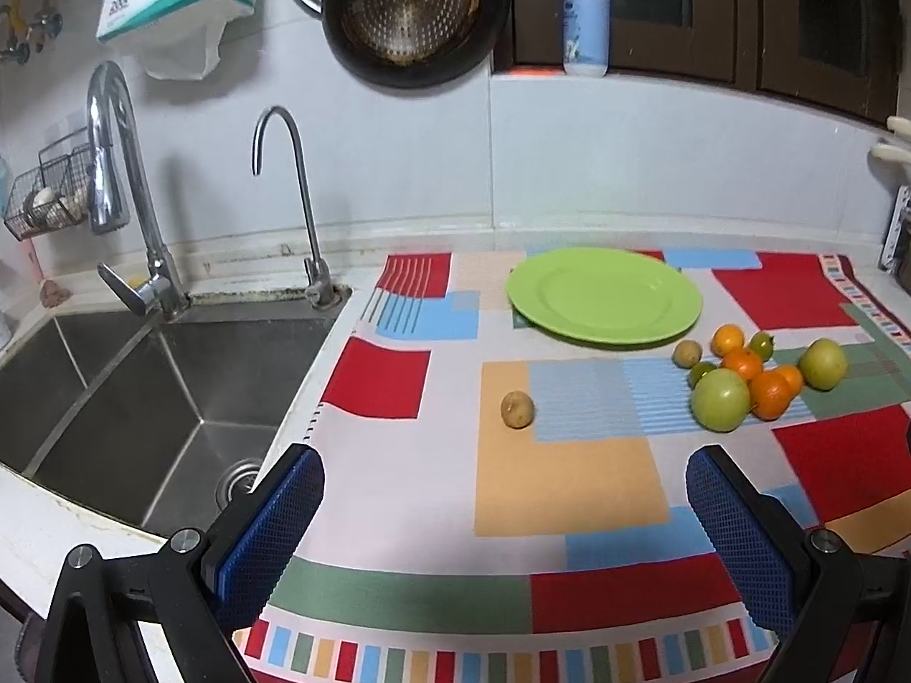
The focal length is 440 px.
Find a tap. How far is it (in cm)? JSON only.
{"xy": [321, 293], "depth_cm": 51.0}
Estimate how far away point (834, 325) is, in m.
0.437
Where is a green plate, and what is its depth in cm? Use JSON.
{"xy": [583, 293], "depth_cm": 49.9}
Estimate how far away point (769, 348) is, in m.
0.377
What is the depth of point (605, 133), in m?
0.522
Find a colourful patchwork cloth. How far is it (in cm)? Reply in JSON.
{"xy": [483, 590], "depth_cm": 21.6}
